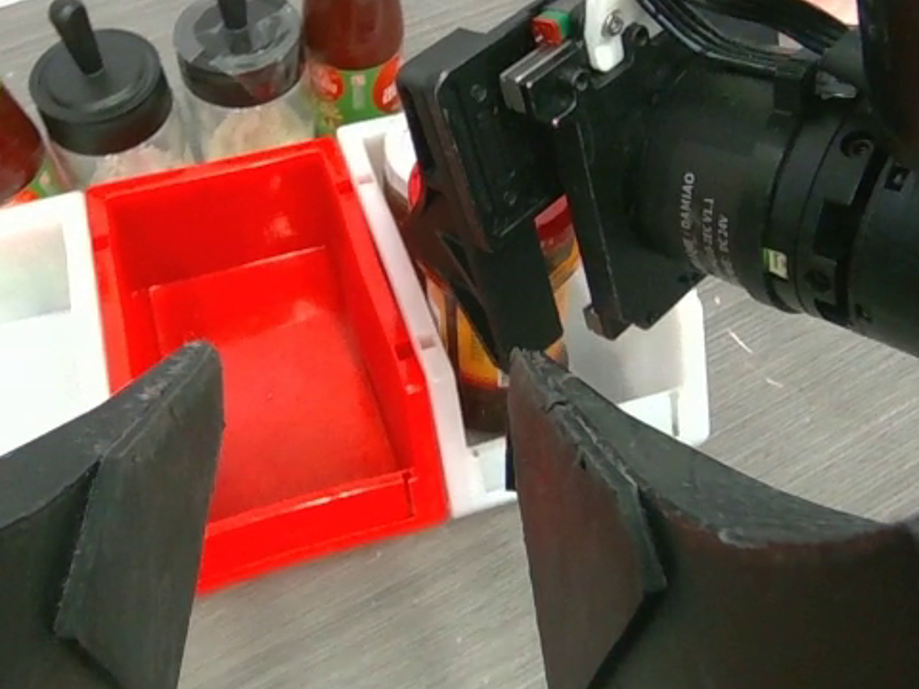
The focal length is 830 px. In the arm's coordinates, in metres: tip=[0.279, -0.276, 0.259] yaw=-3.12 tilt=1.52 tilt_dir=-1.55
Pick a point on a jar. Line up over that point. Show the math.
Jar: pixel (98, 83)
Going straight down, the gripper lands at: (369, 656)
Gap right in the picture ≈ -0.124 m
Gap up in the picture ≈ 0.216 m
Picture right, in the arm's axes = (cos(yaw), sin(yaw)) = (cos(-3.12), sin(-3.12)) = (-1.000, -0.022)
Picture up, in the arm's axes = (-sin(yaw), cos(yaw)) = (0.022, -1.000)
Move = gap right * picture right + gap up * picture up = -0.124 * (-1.000, -0.022) + 0.216 * (0.022, -1.000) = (0.129, -0.213) m
Goal = tip + move = (0.279, -0.276) + (0.129, -0.213) = (0.408, -0.489) m
Length of the move = sqrt(0.129^2 + (-0.213)^2) = 0.249 m
Lined up to begin with (within 0.02 m)? 0.249 >= 0.02, so no
